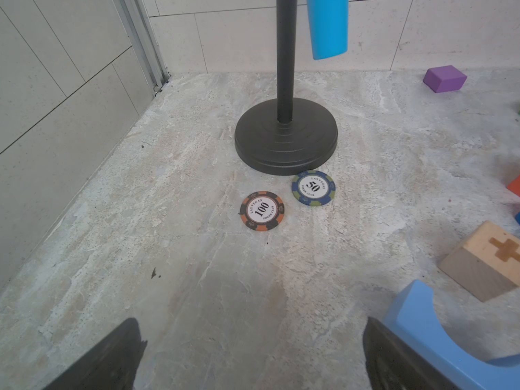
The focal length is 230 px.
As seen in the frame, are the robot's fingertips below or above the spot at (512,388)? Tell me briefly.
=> The robot's fingertips appear above the spot at (512,388) in the frame.
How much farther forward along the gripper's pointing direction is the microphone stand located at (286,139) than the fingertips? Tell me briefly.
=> 17.4 cm forward.
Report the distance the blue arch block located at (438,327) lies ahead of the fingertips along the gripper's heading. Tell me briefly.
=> Approx. 1.2 cm.
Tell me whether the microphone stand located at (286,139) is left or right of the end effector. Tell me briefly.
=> Right, as far as I can tell.
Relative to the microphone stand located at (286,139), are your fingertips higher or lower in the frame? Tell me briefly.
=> In the frame, the fingertips appear lower than the microphone stand located at (286,139).
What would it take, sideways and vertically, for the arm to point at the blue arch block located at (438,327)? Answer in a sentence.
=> I'd say 9.4 cm right and 1.9 cm down.
